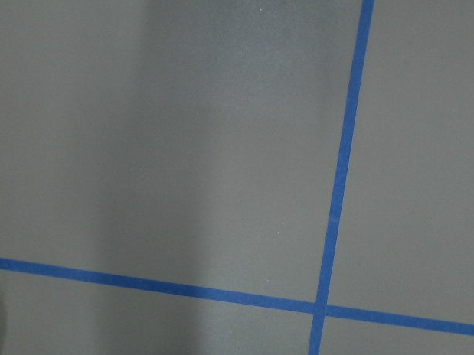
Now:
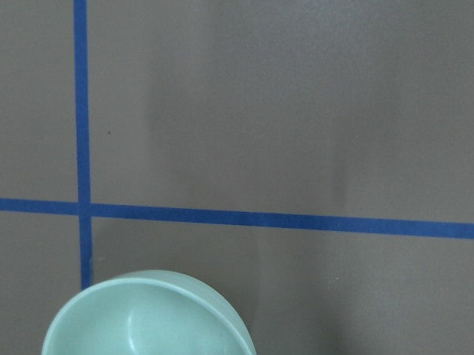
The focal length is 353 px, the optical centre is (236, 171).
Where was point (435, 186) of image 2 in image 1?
[140, 252]
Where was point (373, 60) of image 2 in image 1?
[105, 159]
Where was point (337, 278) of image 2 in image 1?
[66, 315]
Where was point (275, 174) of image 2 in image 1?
[28, 232]
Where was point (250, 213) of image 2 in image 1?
[6, 260]
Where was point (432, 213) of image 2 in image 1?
[136, 271]
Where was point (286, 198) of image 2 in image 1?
[34, 250]
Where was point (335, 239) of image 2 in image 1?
[68, 285]
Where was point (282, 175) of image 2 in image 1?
[33, 233]
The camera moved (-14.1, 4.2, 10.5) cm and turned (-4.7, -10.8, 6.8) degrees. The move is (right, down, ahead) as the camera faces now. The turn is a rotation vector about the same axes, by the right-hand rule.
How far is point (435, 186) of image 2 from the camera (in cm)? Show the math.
Same point in image 1: (140, 252)
Lens distortion: small
Corrected for the turn = (140, 252) rotated by (4.7, 10.8, -6.8) degrees = (218, 226)
Shift in x = 218 - 435 = -217 px
Pixels from centre = 218 - 236 = -18 px
Depth = (focal length * move right - pixels from centre * move ahead) / shift = (353 * (-14.1) - (-18) * 10.5) / (-217) = (-4977.3 - (-189)) / (-217) = -4788.3 / (-217) = 22.1 cm
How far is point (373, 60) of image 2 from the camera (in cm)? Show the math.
Same point in image 1: (105, 159)
Lens distortion: small
Corrected for the turn = (105, 159) rotated by (4.7, 10.8, -6.8) degrees = (174, 142)
Shift in x = 174 - 373 = -199 px
Pixels from centre = 174 - 236 = -62 px
Depth = (focal length * move right - pixels from centre * move ahead) / shift = (353 * (-14.1) - (-62) * 10.5) / (-199) = (-4977.3 - (-651)) / (-199) = -4326.3 / (-199) = 21.7 cm
